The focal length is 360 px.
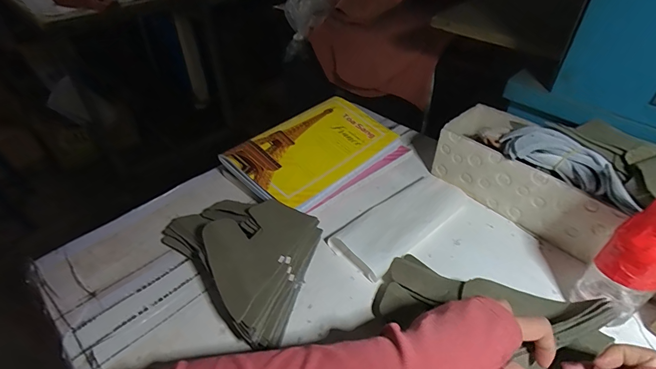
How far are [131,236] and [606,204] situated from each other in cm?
59.7

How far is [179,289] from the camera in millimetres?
431

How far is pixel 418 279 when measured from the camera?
1.385ft

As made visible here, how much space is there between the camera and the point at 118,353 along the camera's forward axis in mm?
372

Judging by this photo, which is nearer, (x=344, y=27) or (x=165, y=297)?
(x=165, y=297)

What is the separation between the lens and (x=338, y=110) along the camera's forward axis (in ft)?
2.113

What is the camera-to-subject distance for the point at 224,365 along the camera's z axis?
28.4cm

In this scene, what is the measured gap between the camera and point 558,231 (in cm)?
47.8

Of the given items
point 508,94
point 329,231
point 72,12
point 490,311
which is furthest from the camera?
point 72,12

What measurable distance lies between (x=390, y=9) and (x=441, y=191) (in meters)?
0.680

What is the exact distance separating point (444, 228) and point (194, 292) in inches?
13.10

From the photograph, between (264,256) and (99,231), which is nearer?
(264,256)

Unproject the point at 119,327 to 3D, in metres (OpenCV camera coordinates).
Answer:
(-0.226, 0.155, 0.394)

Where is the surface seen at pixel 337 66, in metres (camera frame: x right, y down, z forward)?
(0.028, -0.351, 1.084)

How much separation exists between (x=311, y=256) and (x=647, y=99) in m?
0.451

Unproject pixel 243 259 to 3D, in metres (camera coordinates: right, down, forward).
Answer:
(-0.094, 0.084, 0.402)

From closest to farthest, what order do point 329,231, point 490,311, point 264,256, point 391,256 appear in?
1. point 490,311
2. point 264,256
3. point 391,256
4. point 329,231

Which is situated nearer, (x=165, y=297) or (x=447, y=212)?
(x=165, y=297)

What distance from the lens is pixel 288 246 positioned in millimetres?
416

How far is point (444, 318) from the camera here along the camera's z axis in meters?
0.292

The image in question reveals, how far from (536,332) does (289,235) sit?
259 millimetres

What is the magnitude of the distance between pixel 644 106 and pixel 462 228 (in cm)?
26.0

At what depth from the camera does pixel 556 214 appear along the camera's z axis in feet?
1.537
